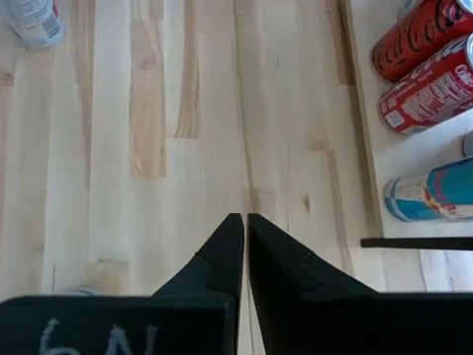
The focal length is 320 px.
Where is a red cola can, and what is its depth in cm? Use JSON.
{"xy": [470, 72], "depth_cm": 27.9}
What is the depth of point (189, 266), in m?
0.069
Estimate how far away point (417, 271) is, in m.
0.405
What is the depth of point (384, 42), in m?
0.379
